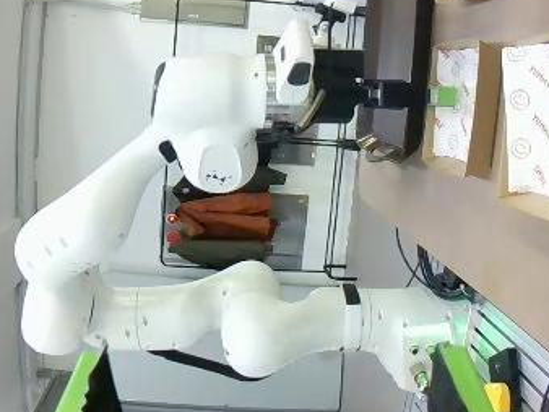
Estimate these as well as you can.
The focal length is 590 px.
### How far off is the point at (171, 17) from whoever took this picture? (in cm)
Looks like 431.6 centimetres.

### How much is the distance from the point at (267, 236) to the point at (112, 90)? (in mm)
Somewhere around 1634 millimetres.

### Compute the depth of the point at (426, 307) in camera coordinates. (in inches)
I'd estimate 37.9 inches.

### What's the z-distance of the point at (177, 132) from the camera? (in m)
0.654 metres, roughly.

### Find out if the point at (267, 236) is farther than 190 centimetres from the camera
Yes

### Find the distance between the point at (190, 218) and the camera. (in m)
About 3.963 metres from the camera.

